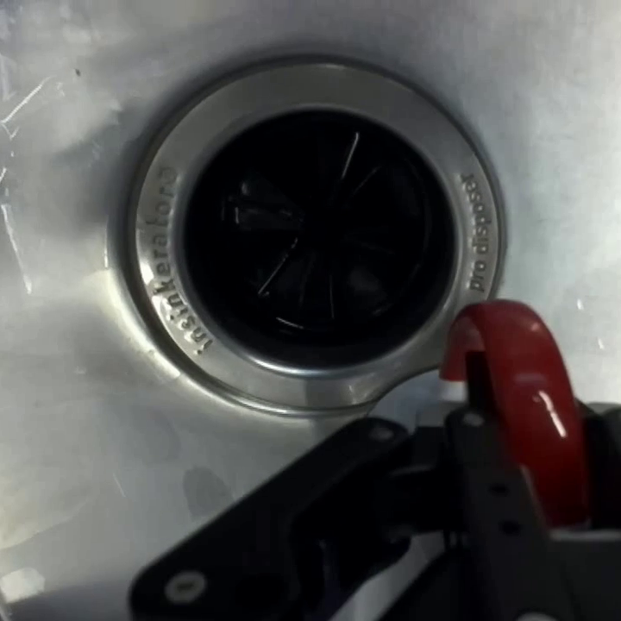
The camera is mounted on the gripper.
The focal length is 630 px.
Suppose a haze effect is added that grows stronger toward the top of the picture; which of the round drain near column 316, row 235 or the red handle looks hazier?
=> the round drain
Two claims: the red handle is to the left of the round drain, or the red handle is to the right of the round drain, from the camera's view. Which direction appears in the false claim: right or left?
=> left
In a swap of the round drain and the red handle, is the red handle's trip across the image toward the right or left?
=> left
If this were one lens of a stereo pair, which would show the larger disparity between left and right images: the round drain or the red handle?
=> the red handle
With only the camera's flash as light, would the red handle receive more flash light than the round drain?
=> yes
